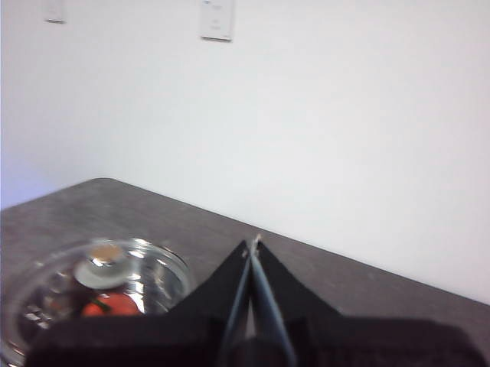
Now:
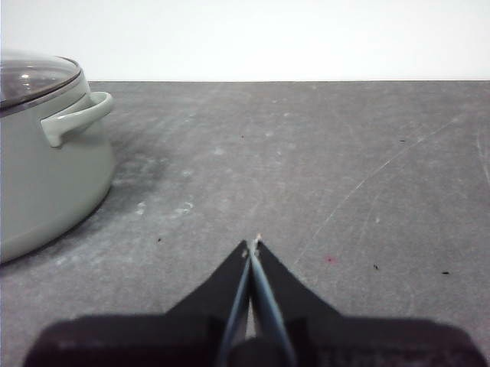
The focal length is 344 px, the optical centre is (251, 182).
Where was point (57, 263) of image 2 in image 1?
out of view
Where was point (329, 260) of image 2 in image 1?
out of view
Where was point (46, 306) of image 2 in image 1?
out of view
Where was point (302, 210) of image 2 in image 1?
out of view
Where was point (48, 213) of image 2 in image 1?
out of view
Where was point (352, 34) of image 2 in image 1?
[419, 241]
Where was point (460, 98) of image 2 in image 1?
out of view
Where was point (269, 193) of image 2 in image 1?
out of view
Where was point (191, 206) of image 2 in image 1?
out of view
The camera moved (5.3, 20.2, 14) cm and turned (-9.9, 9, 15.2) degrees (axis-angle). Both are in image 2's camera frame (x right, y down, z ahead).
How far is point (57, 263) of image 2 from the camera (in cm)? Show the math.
Match in image 1: out of view, so can't triangulate
Depth by eye ~ 31.0 cm
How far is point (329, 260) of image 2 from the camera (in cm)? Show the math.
Match in image 1: out of view, so can't triangulate
Depth by eye ~ 29.3 cm
